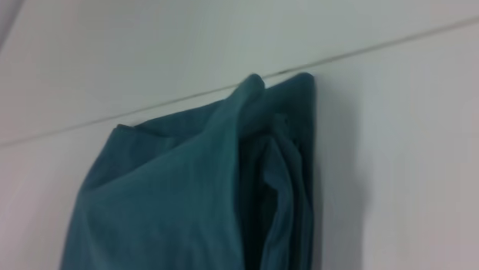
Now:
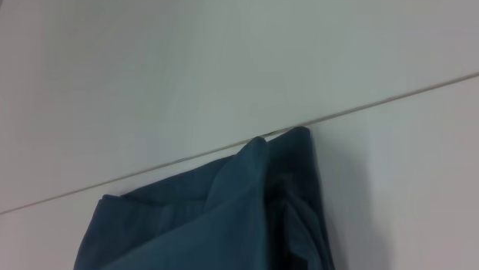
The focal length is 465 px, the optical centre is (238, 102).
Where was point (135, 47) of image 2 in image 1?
out of view
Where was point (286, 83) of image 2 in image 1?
[301, 27]
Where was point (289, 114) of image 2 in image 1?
[299, 55]
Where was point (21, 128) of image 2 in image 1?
[51, 65]
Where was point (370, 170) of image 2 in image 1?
[370, 108]
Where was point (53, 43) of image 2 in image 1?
out of view
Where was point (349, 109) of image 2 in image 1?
[358, 51]
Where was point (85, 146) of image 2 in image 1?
[105, 82]
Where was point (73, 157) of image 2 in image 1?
[94, 92]
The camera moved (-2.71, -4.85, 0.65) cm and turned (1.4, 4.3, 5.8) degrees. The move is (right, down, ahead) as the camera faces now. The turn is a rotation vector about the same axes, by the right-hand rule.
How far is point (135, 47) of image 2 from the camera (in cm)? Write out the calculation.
Same point in image 1: out of view, so can't triangulate
Depth by eye ≈ 65.3 cm
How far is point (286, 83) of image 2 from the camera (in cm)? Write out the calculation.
Same point in image 1: (301, 27)
Lens distortion: small
Without the rotation = (301, 27) rotated by (-1.4, -4.3, -5.8) degrees = (258, 35)
Parallax in y = 35 − 83 = -48 px
Pixels from centre = 35 − 102 = -67 px
Depth = (focal length × move down − pixels from centre × move ahead) ÷ parallax = (465 × (-4.85) − (-67) × 0.65) ÷ (-48) = (-2255.25 − (-43.55)) ÷ (-48) = -2211.7 ÷ (-48) = 46.1 cm
